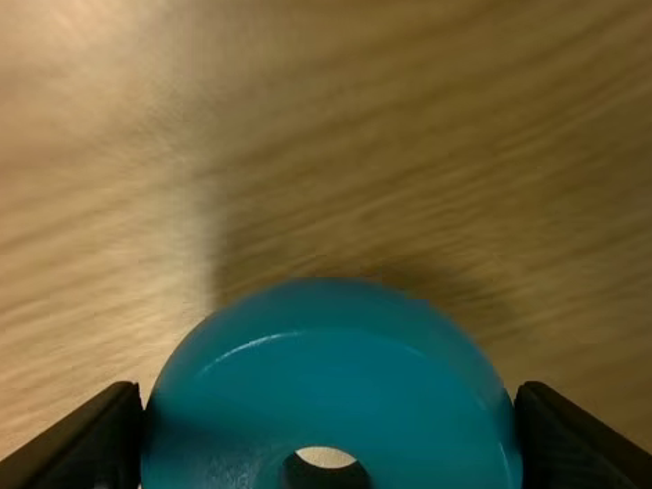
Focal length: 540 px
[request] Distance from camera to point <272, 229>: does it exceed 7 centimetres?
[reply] yes
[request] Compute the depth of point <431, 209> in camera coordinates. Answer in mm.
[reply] It's 114 millimetres away.
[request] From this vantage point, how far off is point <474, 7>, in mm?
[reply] Depth: 102 millimetres.
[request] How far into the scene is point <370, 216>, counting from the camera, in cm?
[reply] Roughly 11.5 centimetres.
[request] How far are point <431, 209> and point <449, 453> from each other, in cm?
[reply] Around 5.2 centimetres, point to point.
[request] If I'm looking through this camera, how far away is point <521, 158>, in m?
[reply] Roughly 0.110 metres from the viewpoint.
